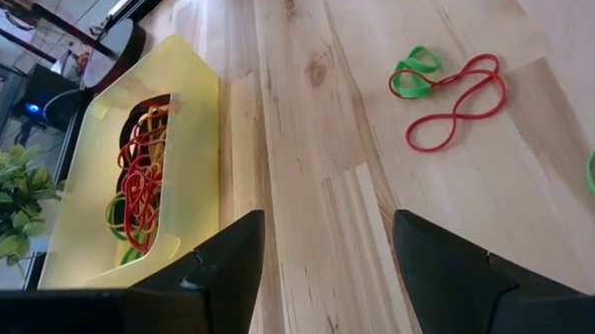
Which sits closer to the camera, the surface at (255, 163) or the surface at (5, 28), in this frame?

the surface at (255, 163)

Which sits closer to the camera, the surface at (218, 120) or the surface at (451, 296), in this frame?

the surface at (451, 296)

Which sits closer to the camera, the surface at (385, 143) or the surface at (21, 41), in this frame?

the surface at (385, 143)

